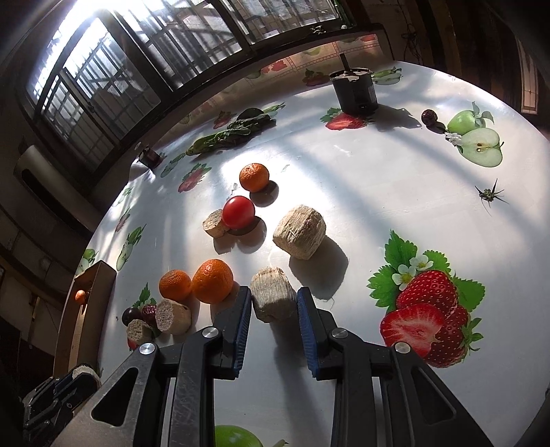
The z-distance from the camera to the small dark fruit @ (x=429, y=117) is 0.159 metres.
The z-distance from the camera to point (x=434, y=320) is 0.086 metres.
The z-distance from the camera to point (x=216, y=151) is 0.367 metres.
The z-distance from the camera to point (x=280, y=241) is 0.140 metres.
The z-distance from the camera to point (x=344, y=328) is 0.111 metres.
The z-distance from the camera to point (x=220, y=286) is 0.147 metres.
